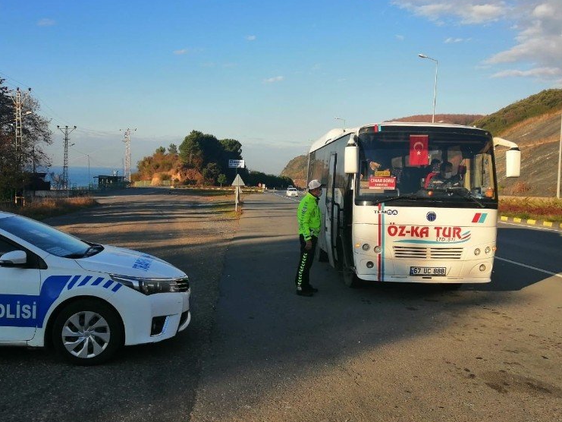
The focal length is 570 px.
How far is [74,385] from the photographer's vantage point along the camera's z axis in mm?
4906

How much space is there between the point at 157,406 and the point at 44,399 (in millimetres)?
950

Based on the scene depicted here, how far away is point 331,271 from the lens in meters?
12.2

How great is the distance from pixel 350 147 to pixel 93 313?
4.91 m

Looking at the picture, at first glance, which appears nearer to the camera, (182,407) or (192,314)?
(182,407)

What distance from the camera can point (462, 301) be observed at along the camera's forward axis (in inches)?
360

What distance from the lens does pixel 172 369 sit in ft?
17.9

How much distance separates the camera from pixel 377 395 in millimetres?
4918

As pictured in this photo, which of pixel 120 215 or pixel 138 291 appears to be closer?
pixel 138 291

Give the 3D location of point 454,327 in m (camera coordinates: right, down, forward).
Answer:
(2.22, 1.49, 7.44)

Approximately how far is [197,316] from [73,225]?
18246 millimetres

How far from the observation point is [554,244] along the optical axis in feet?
59.4

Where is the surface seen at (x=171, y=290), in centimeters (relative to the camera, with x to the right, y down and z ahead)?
(-111, 80, 577)

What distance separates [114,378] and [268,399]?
145cm

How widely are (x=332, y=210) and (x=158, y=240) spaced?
839cm

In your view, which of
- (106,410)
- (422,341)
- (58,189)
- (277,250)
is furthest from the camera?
(58,189)

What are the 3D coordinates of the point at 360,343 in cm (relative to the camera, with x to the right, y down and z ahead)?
(90, 150, 656)

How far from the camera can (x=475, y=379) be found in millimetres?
5450

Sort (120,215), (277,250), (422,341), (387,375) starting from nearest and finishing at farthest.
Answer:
(387,375)
(422,341)
(277,250)
(120,215)

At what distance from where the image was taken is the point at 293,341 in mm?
6569

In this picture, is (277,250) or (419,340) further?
(277,250)

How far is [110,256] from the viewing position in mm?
6128

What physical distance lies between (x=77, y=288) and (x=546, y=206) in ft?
107
